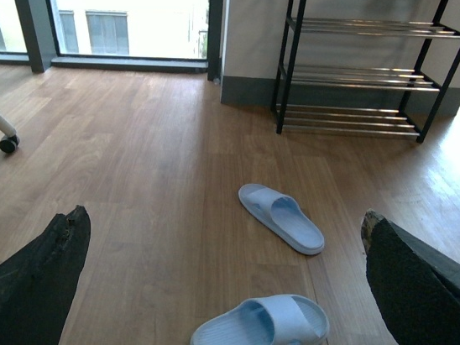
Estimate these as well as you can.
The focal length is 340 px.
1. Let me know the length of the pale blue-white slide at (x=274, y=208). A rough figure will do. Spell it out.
Twenty-four centimetres.
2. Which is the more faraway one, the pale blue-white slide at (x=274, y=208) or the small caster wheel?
The small caster wheel.
